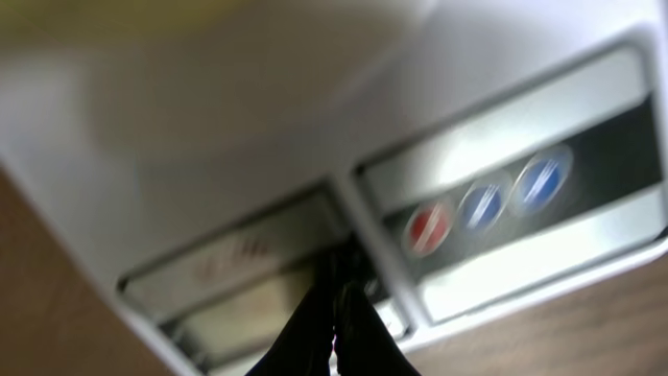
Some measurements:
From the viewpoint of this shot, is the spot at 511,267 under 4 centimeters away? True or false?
false

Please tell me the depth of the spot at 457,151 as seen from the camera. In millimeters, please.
78 millimeters

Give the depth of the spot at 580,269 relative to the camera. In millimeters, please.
91 millimeters

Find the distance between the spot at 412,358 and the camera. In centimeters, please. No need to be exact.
12 centimeters

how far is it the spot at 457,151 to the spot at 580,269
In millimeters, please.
51 millimeters

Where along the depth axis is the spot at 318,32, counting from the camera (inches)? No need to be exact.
3 inches

